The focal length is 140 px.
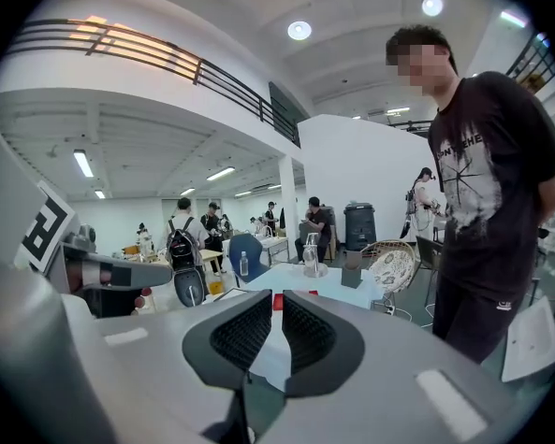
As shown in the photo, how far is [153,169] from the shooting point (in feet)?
9.456

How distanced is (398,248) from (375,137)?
114.77 inches

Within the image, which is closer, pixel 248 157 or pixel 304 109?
pixel 248 157

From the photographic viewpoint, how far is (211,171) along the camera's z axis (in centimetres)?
395.3

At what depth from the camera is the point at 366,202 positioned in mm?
2742

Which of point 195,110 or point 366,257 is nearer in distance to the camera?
point 195,110

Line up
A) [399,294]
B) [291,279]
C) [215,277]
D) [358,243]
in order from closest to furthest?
1. [291,279]
2. [399,294]
3. [358,243]
4. [215,277]

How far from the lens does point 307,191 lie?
3533mm

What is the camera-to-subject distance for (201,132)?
2.058 meters

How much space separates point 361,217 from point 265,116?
2.900 metres

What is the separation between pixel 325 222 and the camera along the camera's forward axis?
224.7 centimetres

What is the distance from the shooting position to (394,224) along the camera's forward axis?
2444mm

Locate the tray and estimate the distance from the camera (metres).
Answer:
(278, 302), 0.561 metres

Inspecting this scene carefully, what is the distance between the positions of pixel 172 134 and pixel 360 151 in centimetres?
374.1

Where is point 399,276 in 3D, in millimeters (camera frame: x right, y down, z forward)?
(802, 358, 727)

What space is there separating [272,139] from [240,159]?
127.3 cm

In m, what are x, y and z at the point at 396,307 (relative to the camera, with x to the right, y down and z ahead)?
(1.228, 0.882, 1.069)

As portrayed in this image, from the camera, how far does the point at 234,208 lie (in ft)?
19.709
